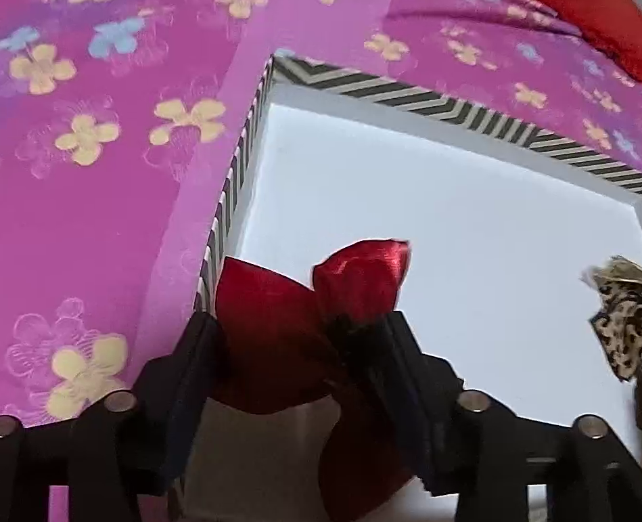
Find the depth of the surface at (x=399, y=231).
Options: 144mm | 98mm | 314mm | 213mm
213mm
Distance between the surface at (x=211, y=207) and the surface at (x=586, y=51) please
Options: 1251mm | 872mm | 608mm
608mm
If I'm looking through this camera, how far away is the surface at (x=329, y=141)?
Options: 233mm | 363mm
233mm
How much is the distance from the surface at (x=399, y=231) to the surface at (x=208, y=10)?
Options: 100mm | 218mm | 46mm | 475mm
218mm
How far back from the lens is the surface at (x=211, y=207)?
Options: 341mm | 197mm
197mm
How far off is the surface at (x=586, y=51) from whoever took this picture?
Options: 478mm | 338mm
478mm
